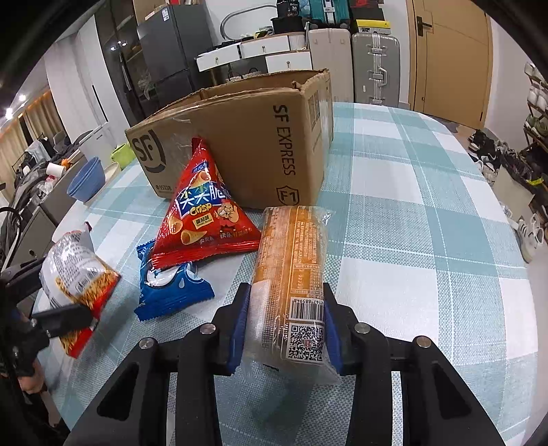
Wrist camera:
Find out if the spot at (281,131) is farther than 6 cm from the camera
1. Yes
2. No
1
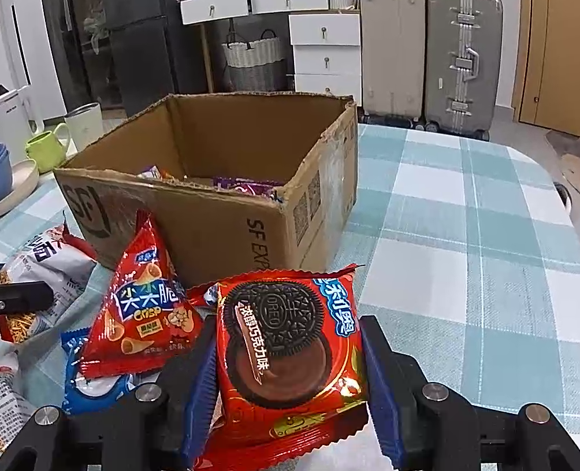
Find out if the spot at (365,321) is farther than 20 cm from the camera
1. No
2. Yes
1
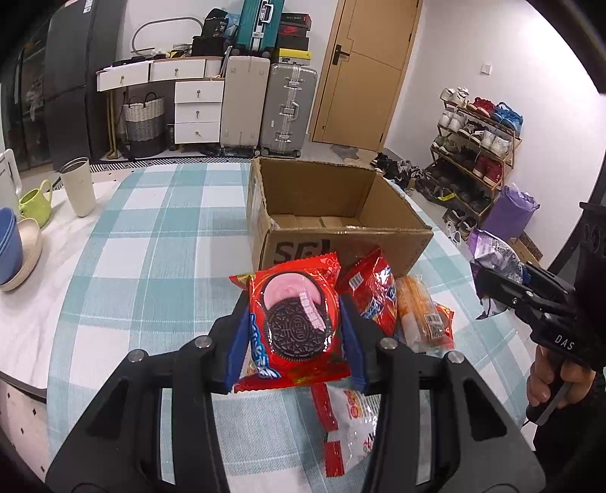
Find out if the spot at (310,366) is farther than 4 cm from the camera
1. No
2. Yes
2
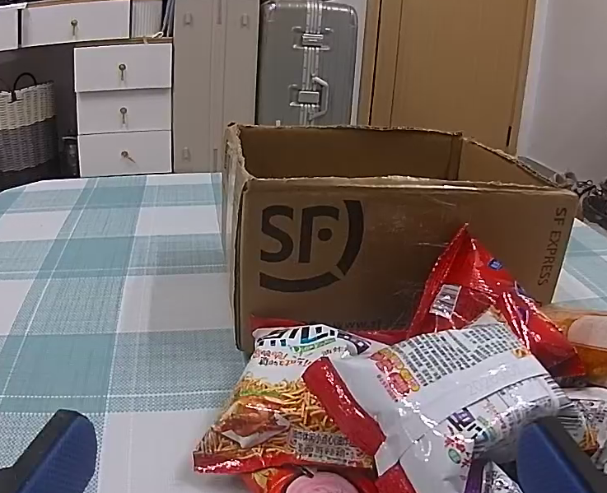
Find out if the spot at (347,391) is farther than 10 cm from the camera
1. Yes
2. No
1
